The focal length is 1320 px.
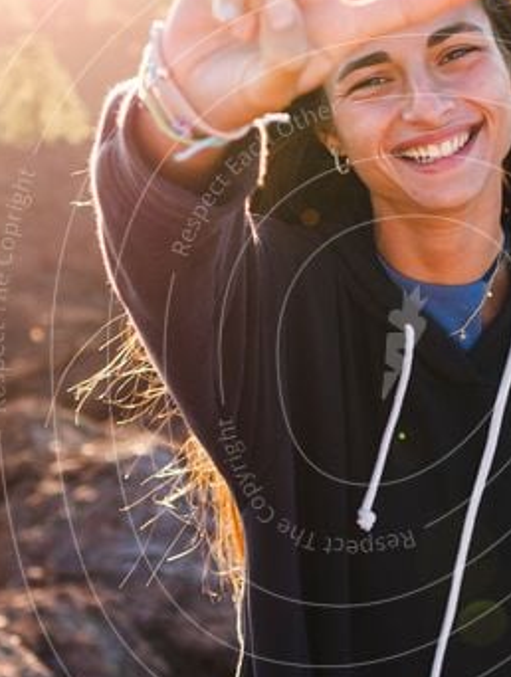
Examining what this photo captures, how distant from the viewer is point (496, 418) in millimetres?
2343

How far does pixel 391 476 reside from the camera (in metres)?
2.36

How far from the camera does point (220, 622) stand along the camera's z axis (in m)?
7.48

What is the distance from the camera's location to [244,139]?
2011 mm

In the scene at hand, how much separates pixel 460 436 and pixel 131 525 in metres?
5.23

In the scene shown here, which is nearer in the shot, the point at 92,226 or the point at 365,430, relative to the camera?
the point at 365,430

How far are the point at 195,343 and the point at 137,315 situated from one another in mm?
98

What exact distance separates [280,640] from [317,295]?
1.98ft

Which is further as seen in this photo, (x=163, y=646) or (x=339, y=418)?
(x=163, y=646)

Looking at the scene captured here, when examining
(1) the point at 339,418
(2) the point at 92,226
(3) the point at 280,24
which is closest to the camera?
(3) the point at 280,24

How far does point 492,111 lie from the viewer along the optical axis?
222 centimetres

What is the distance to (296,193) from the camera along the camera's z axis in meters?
2.38

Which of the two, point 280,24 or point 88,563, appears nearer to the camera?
point 280,24

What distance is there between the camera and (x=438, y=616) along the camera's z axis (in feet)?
7.76

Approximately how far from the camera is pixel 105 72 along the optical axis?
1295 inches

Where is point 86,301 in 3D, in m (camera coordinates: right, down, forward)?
(-1.98, -0.43, 15.99)

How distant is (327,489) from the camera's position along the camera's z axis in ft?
7.62

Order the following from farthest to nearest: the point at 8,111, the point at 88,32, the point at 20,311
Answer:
the point at 88,32 → the point at 8,111 → the point at 20,311

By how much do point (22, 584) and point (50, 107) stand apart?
1310 centimetres

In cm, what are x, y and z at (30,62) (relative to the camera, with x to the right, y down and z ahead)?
(-340, -421, 2093)

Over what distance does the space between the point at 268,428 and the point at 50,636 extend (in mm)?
4857

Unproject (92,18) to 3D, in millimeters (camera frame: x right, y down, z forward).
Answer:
(-4461, -8846, 37779)

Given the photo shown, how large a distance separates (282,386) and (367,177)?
1.28 ft
